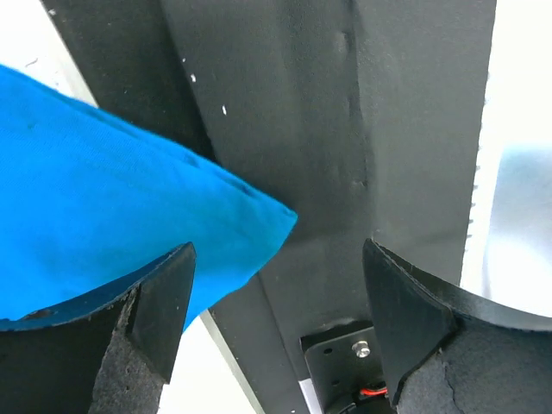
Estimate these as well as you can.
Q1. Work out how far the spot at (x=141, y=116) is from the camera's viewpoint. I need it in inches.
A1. 4.8 in

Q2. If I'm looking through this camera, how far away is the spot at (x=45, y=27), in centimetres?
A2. 10.3 cm

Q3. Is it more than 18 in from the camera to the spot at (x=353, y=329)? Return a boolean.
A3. false

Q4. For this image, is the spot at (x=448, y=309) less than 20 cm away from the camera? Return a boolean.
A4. true

